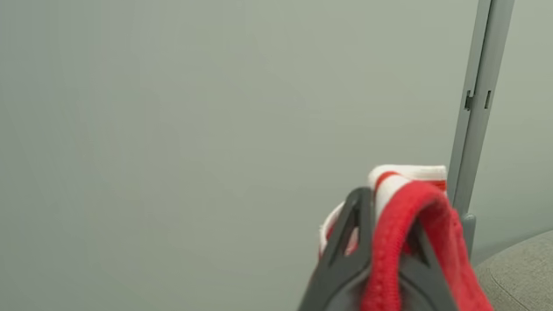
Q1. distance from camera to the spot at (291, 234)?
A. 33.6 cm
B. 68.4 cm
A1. B

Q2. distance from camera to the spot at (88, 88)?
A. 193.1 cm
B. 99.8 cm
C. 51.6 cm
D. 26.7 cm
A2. C

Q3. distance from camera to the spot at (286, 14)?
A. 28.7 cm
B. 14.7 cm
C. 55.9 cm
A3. C

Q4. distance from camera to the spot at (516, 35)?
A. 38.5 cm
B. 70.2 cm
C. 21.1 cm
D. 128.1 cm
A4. B

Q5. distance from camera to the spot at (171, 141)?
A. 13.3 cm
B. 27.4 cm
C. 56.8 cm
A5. C

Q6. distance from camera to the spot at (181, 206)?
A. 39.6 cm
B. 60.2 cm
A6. B

